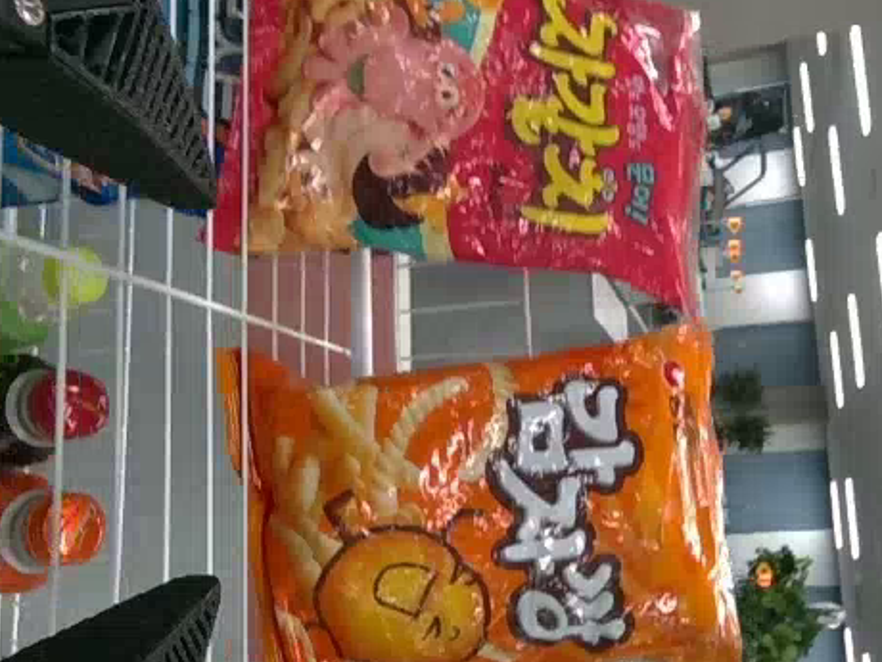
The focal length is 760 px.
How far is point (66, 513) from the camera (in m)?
0.39
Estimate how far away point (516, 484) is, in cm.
32.4
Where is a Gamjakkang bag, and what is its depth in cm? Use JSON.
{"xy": [470, 528], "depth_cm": 32.0}
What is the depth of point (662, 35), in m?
0.40
